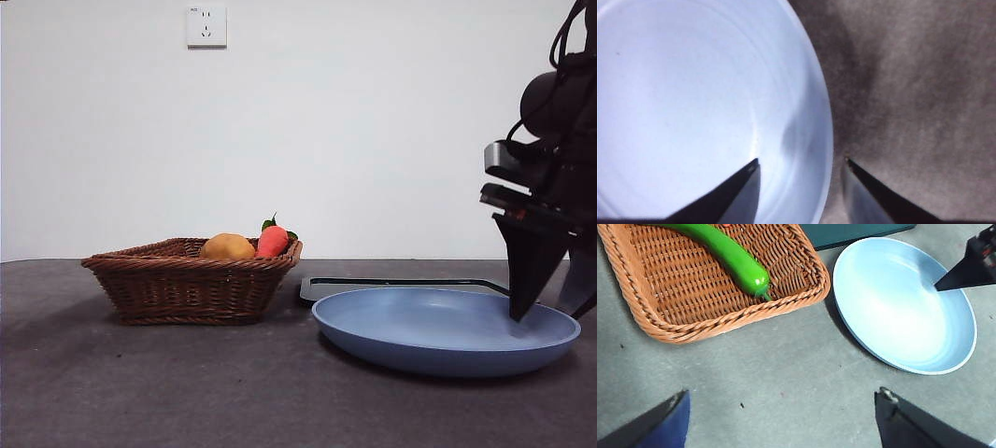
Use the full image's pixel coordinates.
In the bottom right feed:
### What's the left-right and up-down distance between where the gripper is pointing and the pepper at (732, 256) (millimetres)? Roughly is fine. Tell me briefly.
The move is 53 millimeters left and 3 millimeters up.

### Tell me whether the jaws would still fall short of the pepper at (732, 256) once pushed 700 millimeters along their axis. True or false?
false

